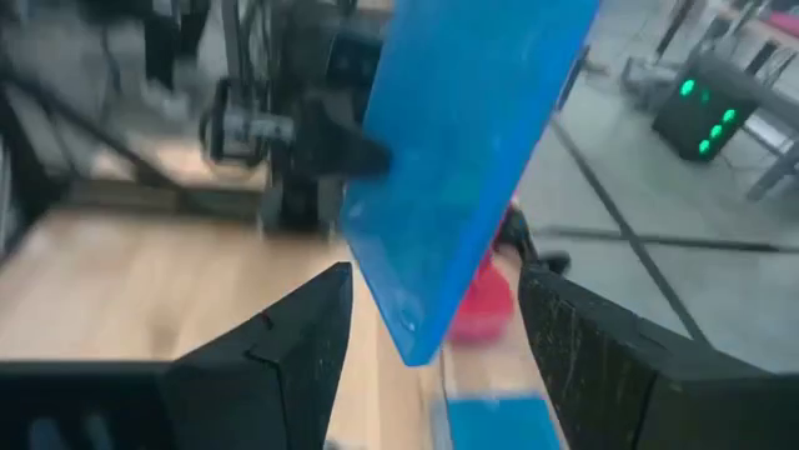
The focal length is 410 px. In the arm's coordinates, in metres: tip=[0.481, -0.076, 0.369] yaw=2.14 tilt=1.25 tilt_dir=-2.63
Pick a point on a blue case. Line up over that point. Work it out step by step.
Blue case: pixel (468, 150)
Going straight down, the gripper lands: below the image
Gap right in the image ≈ 0.017 m
Gap up in the image ≈ 0.072 m
Image right, in the arm's axes = (cos(yaw), sin(yaw)) = (cos(2.14), sin(2.14)) = (-0.539, 0.842)
Image up, in the arm's axes = (-sin(yaw), cos(yaw)) = (-0.842, -0.539)
Move = gap right × image right + gap up × image up = 0.017 × (-0.539, 0.842) + 0.072 × (-0.842, -0.539) = (-0.070, -0.024) m
Target = tip + move = (0.481, -0.076) + (-0.070, -0.024) = (0.411, -0.100) m
Length of the move = √((-0.070)² + (-0.024)²) = 0.074 m
Already lined up (within 0.02 m)? 0.074 ≥ 0.02, so no
